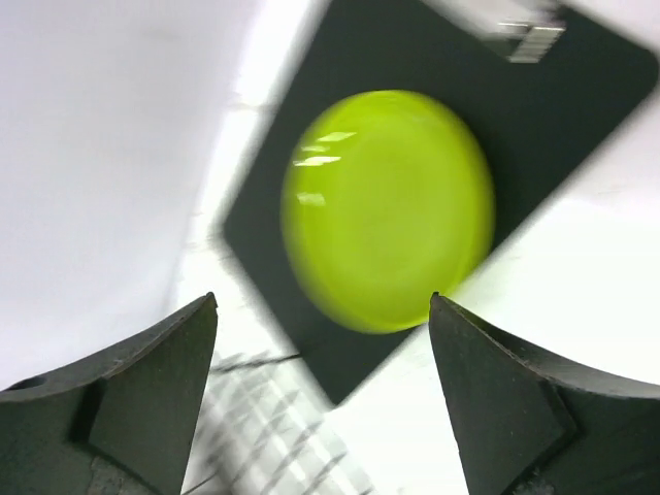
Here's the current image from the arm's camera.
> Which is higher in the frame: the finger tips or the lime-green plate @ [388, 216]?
the lime-green plate @ [388, 216]
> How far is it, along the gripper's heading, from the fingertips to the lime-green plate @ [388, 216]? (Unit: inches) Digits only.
4.2
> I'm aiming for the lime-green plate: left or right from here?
right
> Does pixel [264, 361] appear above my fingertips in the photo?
no
